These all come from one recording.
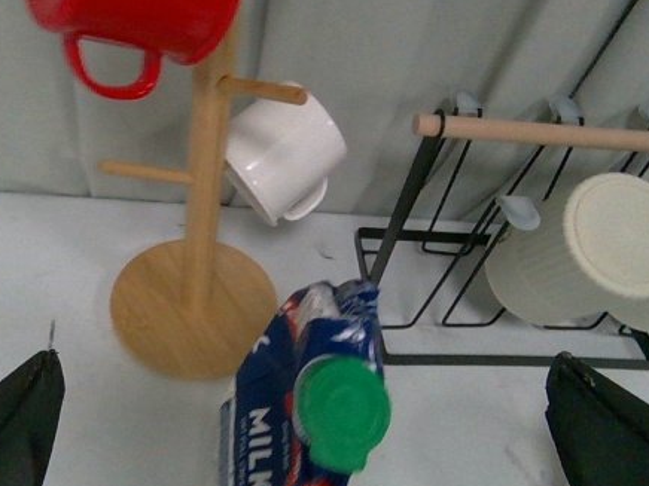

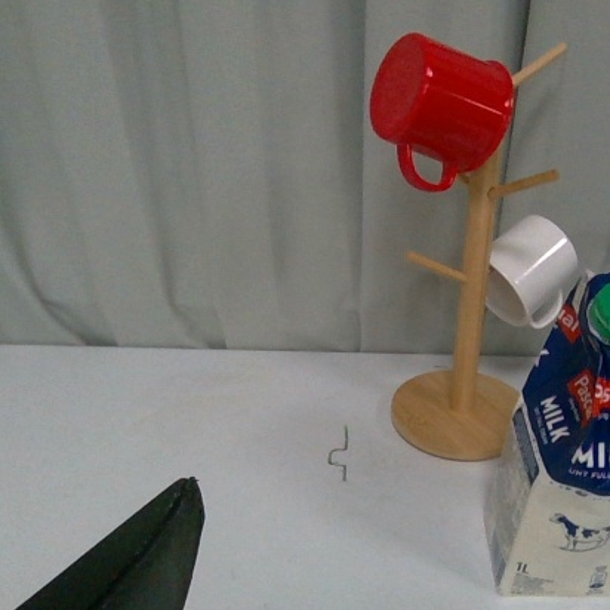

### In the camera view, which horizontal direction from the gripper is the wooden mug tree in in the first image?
Left

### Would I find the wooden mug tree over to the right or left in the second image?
Right

